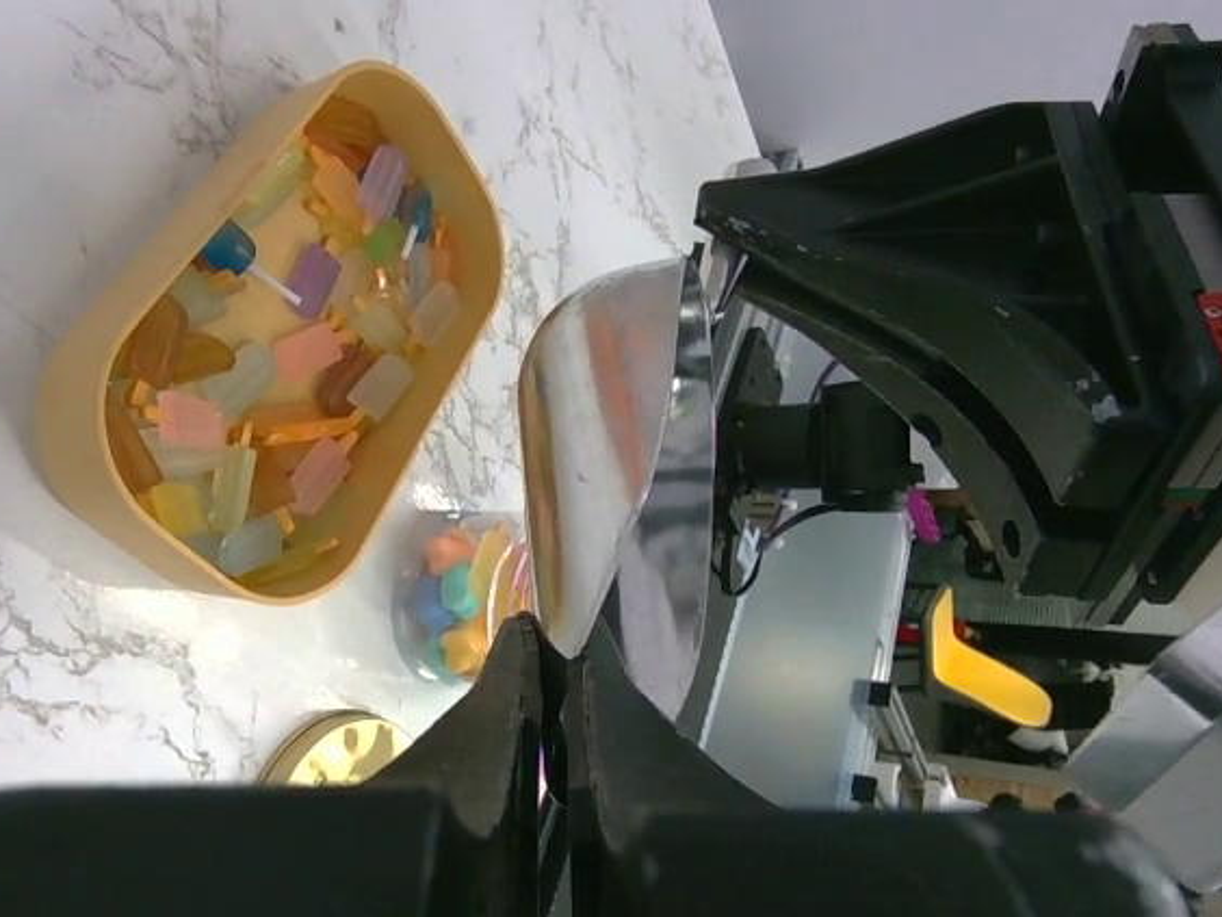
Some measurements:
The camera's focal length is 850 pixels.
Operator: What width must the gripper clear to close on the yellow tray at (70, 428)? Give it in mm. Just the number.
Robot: 106
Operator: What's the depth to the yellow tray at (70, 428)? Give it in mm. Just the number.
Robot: 217
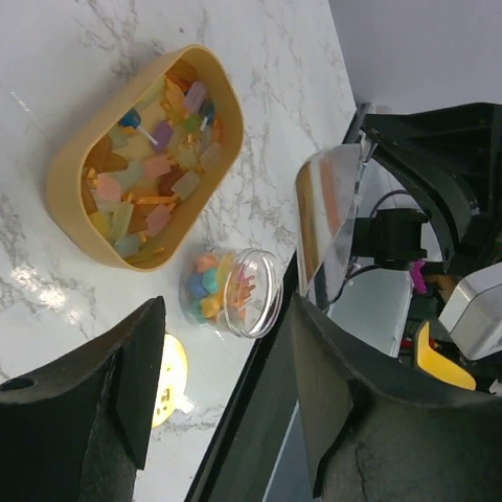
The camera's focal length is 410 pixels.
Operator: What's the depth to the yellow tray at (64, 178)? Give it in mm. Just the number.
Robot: 248
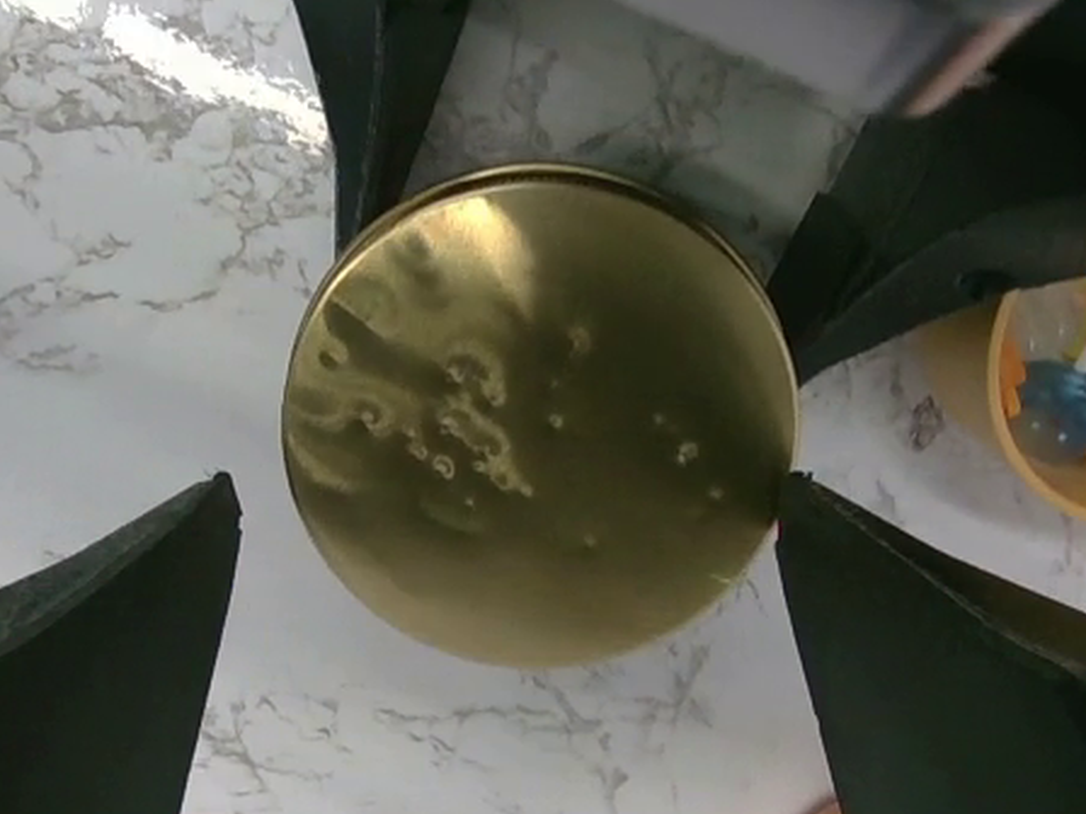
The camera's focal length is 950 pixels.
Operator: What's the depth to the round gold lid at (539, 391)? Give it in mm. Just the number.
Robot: 147
